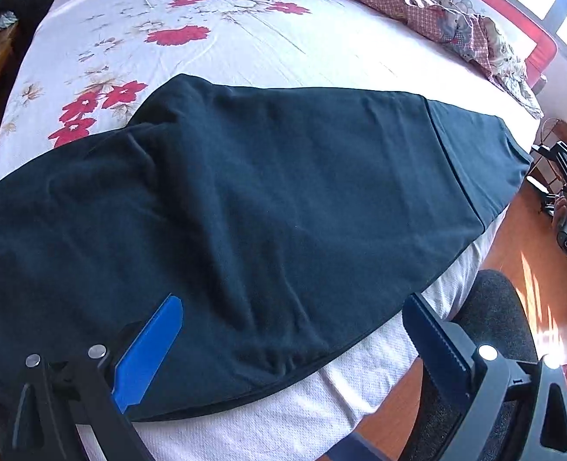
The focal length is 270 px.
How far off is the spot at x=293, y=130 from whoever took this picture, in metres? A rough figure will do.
The spot at x=293, y=130 sits about 0.24 metres away.
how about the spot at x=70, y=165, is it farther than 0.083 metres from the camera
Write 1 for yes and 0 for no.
1
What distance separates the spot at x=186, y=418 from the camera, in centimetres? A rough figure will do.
It's about 13 centimetres away.
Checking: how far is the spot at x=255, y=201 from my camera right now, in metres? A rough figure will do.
I'd say 0.19 metres.
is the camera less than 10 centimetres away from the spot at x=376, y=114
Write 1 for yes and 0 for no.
0
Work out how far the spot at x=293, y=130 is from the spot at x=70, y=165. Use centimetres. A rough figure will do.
Straight line: 20 centimetres.
